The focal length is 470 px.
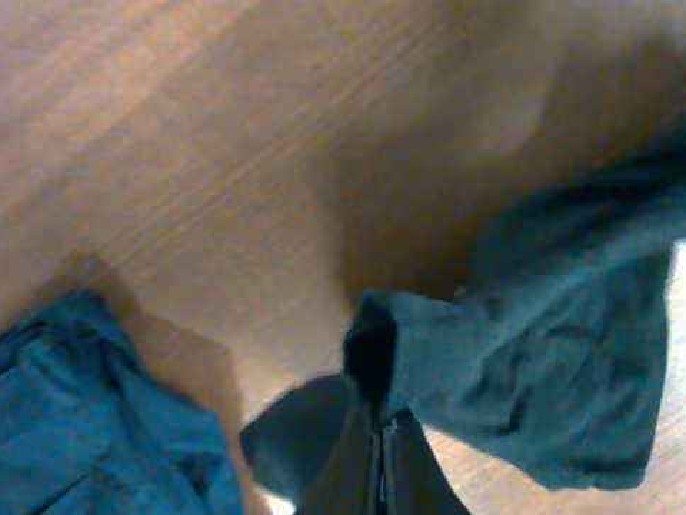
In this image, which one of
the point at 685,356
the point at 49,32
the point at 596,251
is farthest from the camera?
the point at 49,32

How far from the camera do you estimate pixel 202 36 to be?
33.7 centimetres

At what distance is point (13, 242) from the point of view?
36.9cm

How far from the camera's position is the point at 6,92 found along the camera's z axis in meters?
0.358

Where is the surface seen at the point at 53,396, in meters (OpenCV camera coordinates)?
(-0.193, 0.093, 0.329)

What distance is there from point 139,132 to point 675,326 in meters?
0.418

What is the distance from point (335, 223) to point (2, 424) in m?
0.276

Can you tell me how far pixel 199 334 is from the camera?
36.0 cm

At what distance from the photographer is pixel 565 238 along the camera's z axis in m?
0.304

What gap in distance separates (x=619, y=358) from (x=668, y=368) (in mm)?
43

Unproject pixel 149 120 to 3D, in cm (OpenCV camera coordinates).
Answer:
(-13.8, -9.8, 34.8)

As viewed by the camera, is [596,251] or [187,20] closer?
[596,251]

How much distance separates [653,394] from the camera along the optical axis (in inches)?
12.50

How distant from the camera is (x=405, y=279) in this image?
0.339 meters

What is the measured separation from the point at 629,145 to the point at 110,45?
37.6cm

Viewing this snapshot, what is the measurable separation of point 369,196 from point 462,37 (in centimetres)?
12.8

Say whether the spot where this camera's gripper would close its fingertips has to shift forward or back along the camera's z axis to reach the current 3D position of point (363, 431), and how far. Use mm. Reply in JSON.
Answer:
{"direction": "back", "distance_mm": 18}

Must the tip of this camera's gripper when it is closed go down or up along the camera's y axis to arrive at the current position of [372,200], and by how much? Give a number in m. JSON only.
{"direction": "up", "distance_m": 0.075}

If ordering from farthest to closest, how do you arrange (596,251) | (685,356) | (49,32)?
(49,32)
(685,356)
(596,251)

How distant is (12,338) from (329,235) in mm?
247

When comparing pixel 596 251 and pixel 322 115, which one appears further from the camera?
pixel 322 115

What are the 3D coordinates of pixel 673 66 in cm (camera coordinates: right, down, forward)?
(23.2, -13.4, 30.1)

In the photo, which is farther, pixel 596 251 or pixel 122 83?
pixel 122 83

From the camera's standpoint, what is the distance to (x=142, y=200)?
355mm

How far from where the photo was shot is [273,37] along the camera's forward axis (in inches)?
13.05

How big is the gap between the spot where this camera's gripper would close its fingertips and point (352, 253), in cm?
24.9

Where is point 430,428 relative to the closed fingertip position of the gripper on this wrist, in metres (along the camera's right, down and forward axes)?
(0.054, 0.088, 0.231)
